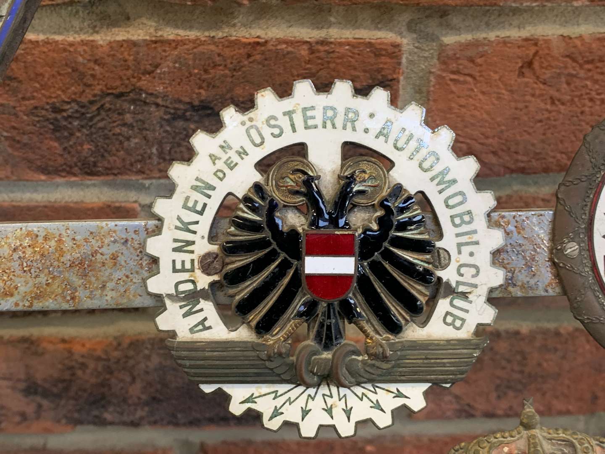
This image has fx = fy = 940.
Prompt: distance camera the red and white shield
Roughly is fine.
Response: Maybe 26 cm.

Prompt: How much jaw opening does the cogwheel toothed edge require? Roughly is fine.
Response: Roughly 10 cm.

Prompt: What distance separates the double-headed eagle emblem from the camera? Roughly is fine.
Response: Looks like 26 cm.

Prompt: Let's figure out how wide the gear-shaped badge rim is. Roughly is fine.
Response: Somewhere near 10 cm.

Prompt: I need the width of the double-headed eagle emblem. Roughly is fine.
Response: Around 6 cm across.

